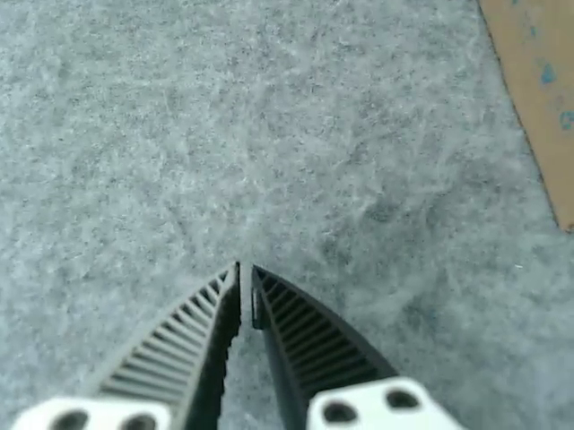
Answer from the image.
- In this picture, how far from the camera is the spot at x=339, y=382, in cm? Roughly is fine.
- 8 cm
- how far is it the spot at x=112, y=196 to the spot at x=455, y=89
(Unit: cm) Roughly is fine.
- 16 cm
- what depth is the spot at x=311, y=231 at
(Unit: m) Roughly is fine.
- 0.16 m
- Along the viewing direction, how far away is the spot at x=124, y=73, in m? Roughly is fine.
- 0.19 m
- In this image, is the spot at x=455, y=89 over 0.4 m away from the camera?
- nope
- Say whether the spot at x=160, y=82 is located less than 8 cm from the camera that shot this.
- nope
